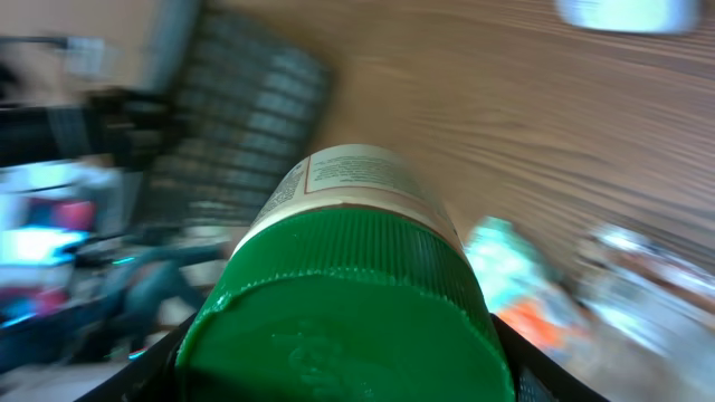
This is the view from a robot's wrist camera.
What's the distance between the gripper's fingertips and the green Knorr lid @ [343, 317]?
0.037 m
